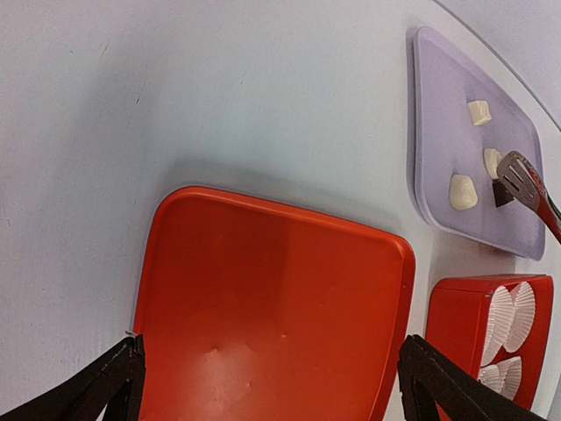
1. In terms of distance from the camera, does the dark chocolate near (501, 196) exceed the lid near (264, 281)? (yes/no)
yes
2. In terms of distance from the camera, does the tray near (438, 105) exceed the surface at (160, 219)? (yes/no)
yes
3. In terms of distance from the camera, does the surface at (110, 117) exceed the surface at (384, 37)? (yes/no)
no
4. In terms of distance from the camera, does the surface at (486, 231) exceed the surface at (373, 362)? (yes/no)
yes
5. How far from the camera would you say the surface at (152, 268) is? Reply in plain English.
0.153 meters from the camera.
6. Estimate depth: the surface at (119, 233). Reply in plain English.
Its depth is about 0.150 meters.
